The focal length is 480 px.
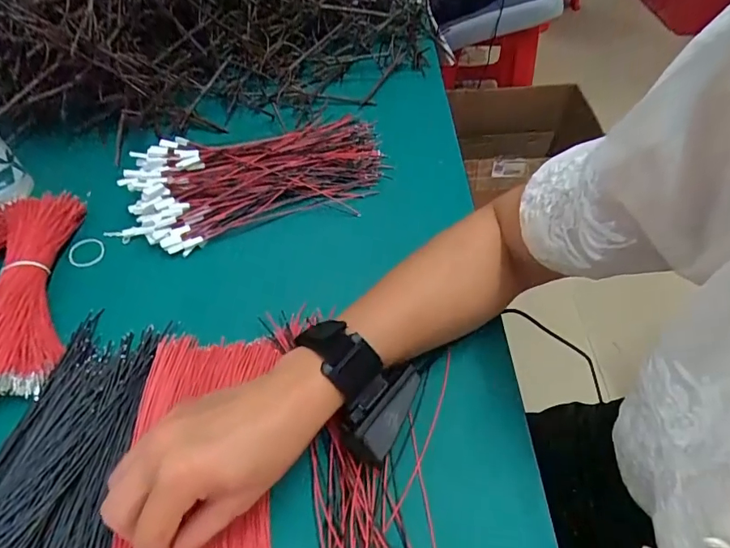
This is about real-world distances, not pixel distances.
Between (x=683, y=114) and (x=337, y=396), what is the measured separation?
23.8 cm

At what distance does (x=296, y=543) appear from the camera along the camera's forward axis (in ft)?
1.021

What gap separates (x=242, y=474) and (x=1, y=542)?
0.560 feet

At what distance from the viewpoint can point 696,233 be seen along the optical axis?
245 millimetres

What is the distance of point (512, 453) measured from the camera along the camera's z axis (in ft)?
1.172

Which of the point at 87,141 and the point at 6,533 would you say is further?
the point at 87,141

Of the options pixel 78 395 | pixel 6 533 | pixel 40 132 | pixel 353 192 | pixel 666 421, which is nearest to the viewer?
pixel 666 421

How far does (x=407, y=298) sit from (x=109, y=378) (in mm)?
238

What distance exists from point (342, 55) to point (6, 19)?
37.2cm

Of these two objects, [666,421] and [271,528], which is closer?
[666,421]

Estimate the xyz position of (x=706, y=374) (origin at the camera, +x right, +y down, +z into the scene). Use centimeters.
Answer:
(17.1, 5.1, 23.9)

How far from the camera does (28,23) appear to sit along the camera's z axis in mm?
488

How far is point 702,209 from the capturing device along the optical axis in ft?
0.773

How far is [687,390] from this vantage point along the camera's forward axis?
0.819 ft

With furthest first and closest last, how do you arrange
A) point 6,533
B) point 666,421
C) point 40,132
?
point 40,132 > point 6,533 > point 666,421

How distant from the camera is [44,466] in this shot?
327 millimetres

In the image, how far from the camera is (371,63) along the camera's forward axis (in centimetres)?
62.8

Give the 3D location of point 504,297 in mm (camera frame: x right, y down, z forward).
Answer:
(112, 19, 382)

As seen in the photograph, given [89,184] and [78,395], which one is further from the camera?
[89,184]

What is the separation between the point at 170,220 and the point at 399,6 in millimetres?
456

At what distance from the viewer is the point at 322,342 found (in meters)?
0.309

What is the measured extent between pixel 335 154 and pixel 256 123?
145 millimetres

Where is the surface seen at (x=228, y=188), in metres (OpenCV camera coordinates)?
(-0.139, -0.087, 0.485)
